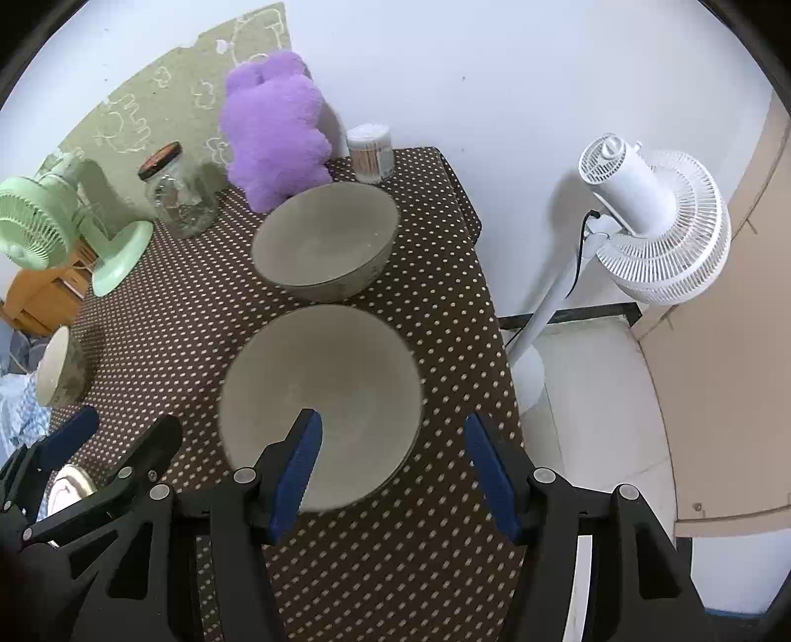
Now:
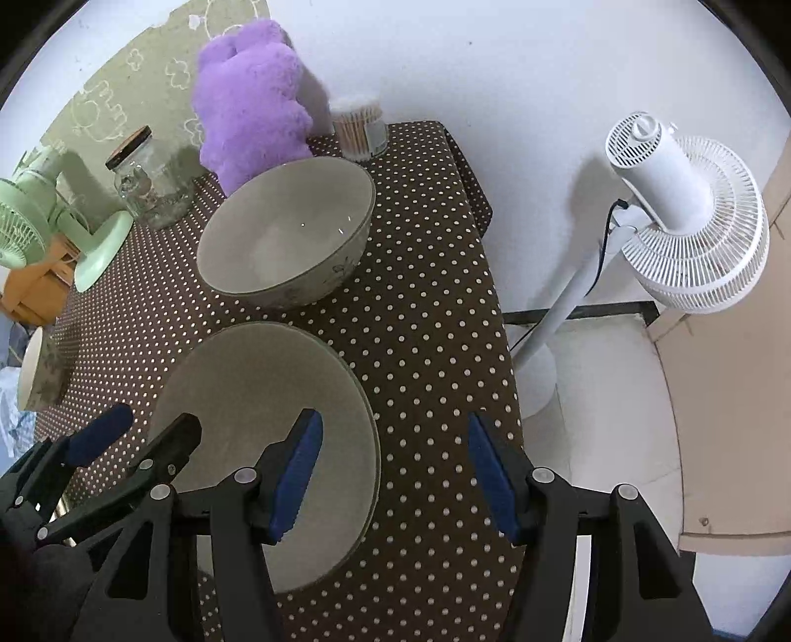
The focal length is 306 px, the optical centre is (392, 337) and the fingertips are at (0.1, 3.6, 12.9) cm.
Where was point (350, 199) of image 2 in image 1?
[378, 220]
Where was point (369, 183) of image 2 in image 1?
[394, 208]
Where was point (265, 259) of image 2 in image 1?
[306, 265]
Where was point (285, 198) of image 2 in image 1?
[322, 217]
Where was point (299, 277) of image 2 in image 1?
[344, 276]
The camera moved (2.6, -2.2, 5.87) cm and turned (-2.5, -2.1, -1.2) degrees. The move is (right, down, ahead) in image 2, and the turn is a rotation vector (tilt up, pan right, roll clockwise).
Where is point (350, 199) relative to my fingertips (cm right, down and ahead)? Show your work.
Match in image 1: (378, 220)
Lens distortion: small
Without the rotation = (378, 220) rotated by (2.5, 2.1, 1.2) degrees = (392, 204)
Shift in x = 392 - 350 = 42 px
Pixels from centre = 392 - 392 = 0 px
Depth = (focal length × move right - pixels from centre × move ahead) / shift = (306 × 2.6 - 0 × 5.87) / 42 = (795.6 - 0) / 42 = 795.6 / 42 = 18.9 cm
Right of the camera ≈ -2.8 cm
Down from the camera ≈ -9.3 cm
From the fingertips = (right, down, depth) - fingertips = (-2.8, -9.3, 18.9) - (0.1, 3.6, 12.9) = (-2.9, -12.9, 6.0) cm
Between the fingers? no
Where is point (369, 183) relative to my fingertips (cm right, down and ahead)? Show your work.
Match in image 1: (394, 208)
Lens distortion: too large to triangulate
Depth by eye ≈ 16.9 cm
Right of the camera ≈ -1.4 cm
Down from the camera ≈ -9.4 cm
From the fingertips = (right, down, depth) - fingertips = (-1.4, -9.4, 16.9) - (0.1, 3.6, 12.9) = (-1.5, -13.0, 4.0) cm
Between the fingers? no
